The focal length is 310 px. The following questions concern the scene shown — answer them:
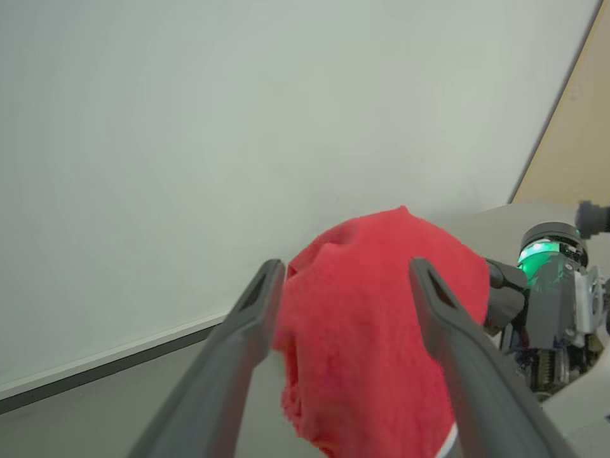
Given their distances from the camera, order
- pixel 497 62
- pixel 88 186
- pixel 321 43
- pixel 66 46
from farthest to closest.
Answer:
pixel 497 62, pixel 321 43, pixel 88 186, pixel 66 46

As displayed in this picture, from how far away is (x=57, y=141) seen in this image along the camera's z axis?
19.03 inches

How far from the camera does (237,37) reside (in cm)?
55.0

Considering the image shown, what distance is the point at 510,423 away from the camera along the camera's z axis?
50 millimetres

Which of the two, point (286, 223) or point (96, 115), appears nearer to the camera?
point (96, 115)

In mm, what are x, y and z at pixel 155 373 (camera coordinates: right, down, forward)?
(-345, 336, 736)

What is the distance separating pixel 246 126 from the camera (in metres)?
0.63

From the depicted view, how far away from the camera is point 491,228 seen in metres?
0.77

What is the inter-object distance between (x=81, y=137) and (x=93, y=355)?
0.44m

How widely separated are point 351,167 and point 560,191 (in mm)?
1091

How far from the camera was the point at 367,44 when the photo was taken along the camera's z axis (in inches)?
26.97

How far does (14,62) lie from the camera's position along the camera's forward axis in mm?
423

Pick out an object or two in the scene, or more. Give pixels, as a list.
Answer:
- garment (351, 336)

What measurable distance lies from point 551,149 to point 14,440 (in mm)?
1913

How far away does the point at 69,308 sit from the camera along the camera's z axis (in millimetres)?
594

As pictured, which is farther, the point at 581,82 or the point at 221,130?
the point at 581,82

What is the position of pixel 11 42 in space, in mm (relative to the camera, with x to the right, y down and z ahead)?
(-369, -235, 413)

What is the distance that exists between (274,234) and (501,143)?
3.478 feet
